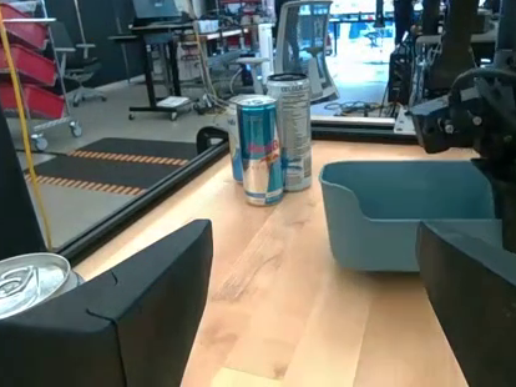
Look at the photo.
Operator: To get the blue can at (x=256, y=106) sliding away from the blue-marked silver soda can at (x=29, y=279), which side of it do I hit, right or left, camera view?
Robot: Left.
Operator: Would the blue-marked silver soda can at (x=29, y=279) have to shift left in the image to move horizontally toward the blue can at (x=256, y=106)?
Robot: No.
